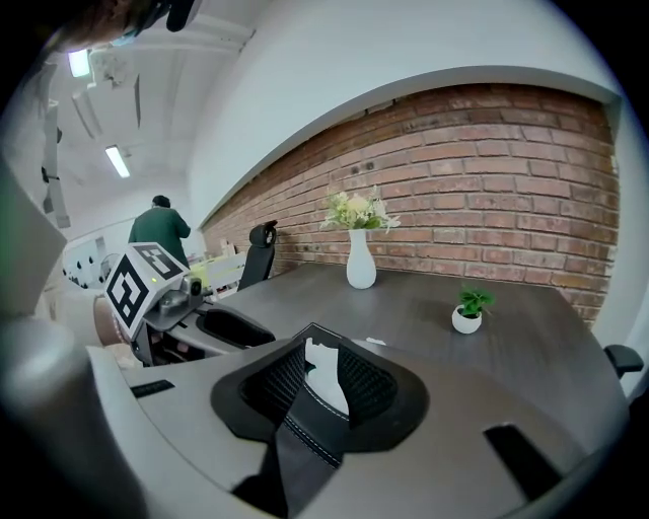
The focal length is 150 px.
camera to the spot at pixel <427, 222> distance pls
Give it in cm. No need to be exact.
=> 48 cm.
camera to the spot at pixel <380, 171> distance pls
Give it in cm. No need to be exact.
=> 53 cm.
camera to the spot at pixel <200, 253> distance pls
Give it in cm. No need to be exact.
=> 299 cm.
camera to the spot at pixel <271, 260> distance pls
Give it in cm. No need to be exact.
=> 76 cm.
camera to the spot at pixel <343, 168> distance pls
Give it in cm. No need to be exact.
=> 63 cm.
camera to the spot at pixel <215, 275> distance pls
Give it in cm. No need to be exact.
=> 110 cm.
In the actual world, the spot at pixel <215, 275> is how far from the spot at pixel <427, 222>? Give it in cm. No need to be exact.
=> 141 cm.
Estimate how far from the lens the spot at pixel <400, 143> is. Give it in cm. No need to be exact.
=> 45 cm.
